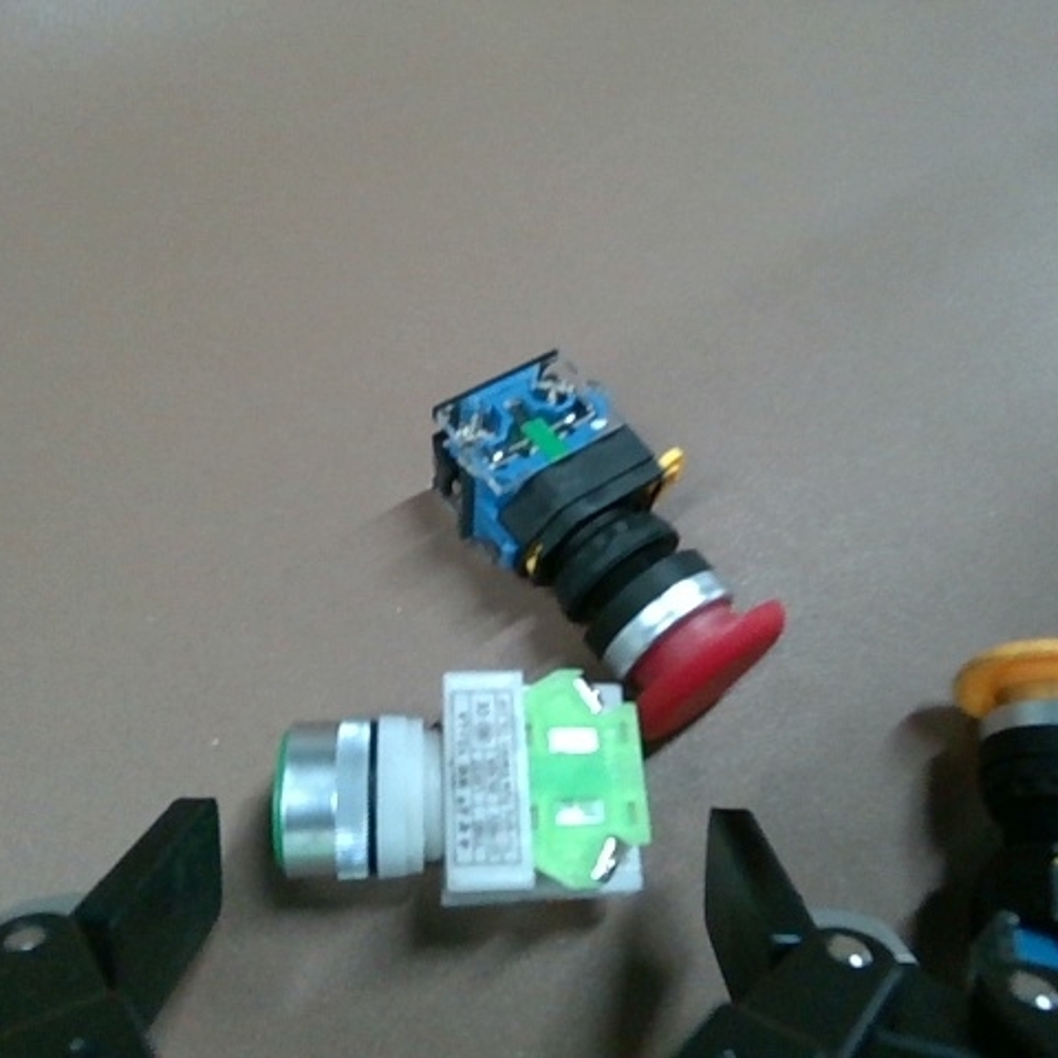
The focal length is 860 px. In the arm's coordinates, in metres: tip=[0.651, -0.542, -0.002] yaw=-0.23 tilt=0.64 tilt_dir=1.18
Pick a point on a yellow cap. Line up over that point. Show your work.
Yellow cap: at (1019, 671)
Where the gripper would land: (464, 861)
Gap right in the picture ≈ 0.106 m
Gap up in the picture ≈ 0.030 m
Picture right, in the arm's axes = (cos(yaw), sin(yaw)) = (cos(-0.23), sin(-0.23)) = (0.974, -0.228)
Picture up, in the arm's axes = (-sin(yaw), cos(yaw)) = (0.228, 0.974)
Move = gap right × picture right + gap up × picture up = 0.106 × (0.974, -0.228) + 0.030 × (0.228, 0.974) = (0.110, 0.005) m
Goal = tip + move = (0.651, -0.542) + (0.110, 0.005) = (0.761, -0.537) m
Length of the move = √(0.110² + 0.005²) = 0.110 m
Lined up before moving (within 0.02 m)? 0.110 ≥ 0.02, so no
